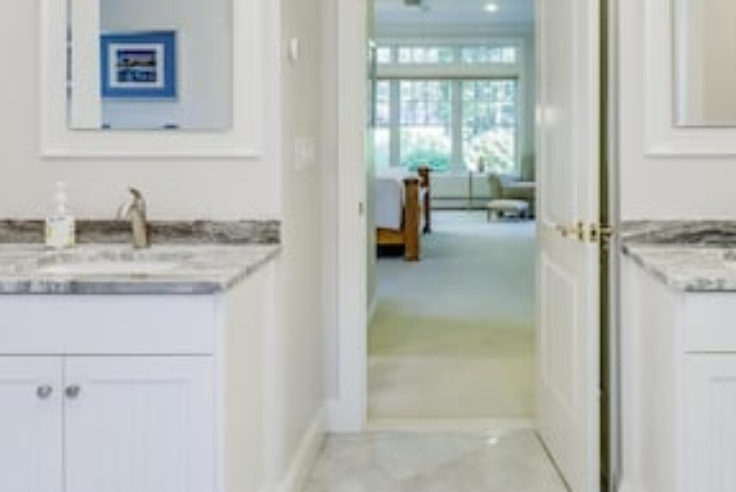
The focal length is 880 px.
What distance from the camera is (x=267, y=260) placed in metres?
2.69

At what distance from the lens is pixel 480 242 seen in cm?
931

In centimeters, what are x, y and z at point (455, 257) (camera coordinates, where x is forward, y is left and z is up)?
(827, -83, -9)

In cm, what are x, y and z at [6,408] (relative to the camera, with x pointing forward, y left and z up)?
(229, 86, -38)

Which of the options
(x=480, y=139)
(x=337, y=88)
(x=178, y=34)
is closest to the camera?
(x=178, y=34)

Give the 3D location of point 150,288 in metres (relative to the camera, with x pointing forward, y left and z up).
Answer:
(2.21, 0.51, -0.09)

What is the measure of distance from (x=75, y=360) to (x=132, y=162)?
2.50 ft

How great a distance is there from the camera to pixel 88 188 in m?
2.82

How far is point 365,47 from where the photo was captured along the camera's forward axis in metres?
3.62

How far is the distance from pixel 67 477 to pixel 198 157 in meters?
0.97

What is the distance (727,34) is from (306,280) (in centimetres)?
169

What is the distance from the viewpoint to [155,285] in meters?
2.20

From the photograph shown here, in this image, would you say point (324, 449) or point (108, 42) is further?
point (324, 449)

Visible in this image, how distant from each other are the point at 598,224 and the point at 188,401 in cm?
131

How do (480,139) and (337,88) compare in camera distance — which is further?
(480,139)

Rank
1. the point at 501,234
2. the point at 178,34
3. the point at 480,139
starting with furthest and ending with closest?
the point at 480,139
the point at 501,234
the point at 178,34

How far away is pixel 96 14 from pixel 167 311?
1091mm

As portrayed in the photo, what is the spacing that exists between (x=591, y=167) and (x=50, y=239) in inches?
64.7

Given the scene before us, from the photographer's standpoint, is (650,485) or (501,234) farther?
(501,234)

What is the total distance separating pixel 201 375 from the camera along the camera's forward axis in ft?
7.36

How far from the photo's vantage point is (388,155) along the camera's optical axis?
1277 centimetres

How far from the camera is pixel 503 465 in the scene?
131 inches

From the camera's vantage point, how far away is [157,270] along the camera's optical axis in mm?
2370
